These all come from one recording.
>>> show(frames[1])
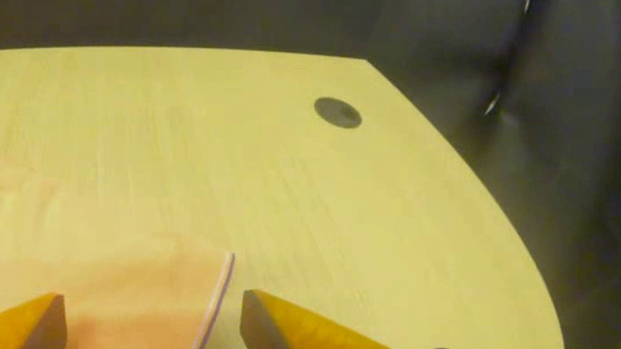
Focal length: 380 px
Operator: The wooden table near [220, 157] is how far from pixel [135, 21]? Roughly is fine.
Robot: about 24 centimetres
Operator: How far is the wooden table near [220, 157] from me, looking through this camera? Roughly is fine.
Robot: about 27 centimetres
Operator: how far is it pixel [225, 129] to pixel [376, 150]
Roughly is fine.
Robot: about 15 centimetres
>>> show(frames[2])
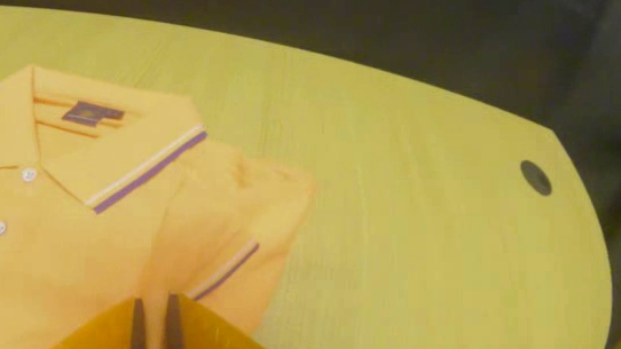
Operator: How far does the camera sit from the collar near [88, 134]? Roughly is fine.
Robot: about 21 centimetres
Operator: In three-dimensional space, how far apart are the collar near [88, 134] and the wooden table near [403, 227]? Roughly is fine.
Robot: about 23 centimetres
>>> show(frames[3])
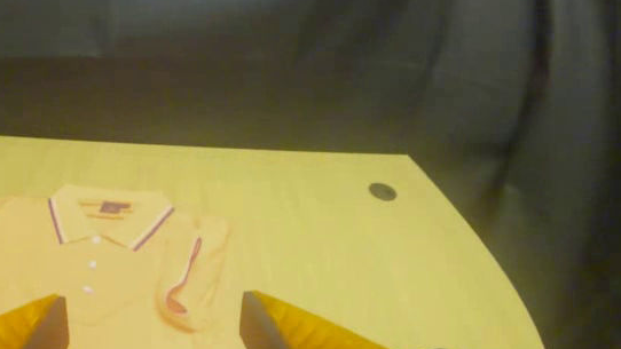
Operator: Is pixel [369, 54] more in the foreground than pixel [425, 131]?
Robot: yes
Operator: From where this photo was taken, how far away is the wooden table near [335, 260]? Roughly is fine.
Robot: about 48 centimetres
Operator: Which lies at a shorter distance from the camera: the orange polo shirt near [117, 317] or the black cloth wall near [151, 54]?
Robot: the orange polo shirt
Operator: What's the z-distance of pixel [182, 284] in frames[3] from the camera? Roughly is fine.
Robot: about 36 centimetres
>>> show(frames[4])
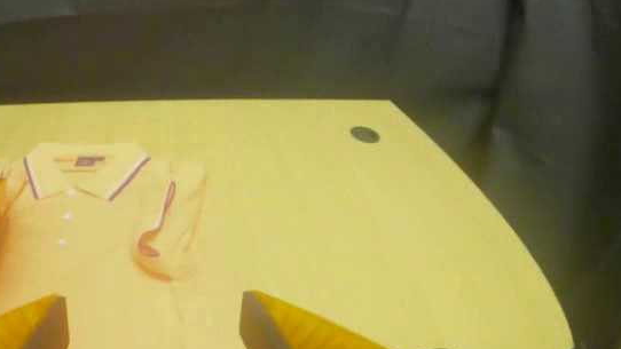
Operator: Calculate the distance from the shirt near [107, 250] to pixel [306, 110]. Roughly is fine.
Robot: about 47 centimetres
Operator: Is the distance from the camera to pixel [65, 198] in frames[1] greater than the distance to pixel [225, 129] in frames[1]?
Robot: no
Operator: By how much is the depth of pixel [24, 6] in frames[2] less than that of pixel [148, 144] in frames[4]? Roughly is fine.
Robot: 17 centimetres
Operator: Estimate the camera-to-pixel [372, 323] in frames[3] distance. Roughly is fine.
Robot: about 40 centimetres
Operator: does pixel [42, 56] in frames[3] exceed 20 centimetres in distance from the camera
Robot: yes
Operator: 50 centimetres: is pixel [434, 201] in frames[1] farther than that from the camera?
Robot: no
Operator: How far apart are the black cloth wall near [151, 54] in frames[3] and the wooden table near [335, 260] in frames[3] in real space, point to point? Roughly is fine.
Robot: about 48 centimetres
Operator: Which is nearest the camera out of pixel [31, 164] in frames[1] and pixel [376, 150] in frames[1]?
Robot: pixel [31, 164] in frames[1]
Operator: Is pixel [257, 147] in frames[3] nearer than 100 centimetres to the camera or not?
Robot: yes
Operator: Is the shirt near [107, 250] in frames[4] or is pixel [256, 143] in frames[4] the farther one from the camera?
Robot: pixel [256, 143] in frames[4]
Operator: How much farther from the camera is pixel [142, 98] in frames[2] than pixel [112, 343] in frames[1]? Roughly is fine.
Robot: 11 centimetres
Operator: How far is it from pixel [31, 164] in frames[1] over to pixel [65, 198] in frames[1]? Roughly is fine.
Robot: about 5 centimetres
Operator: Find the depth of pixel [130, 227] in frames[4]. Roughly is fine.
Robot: about 36 centimetres
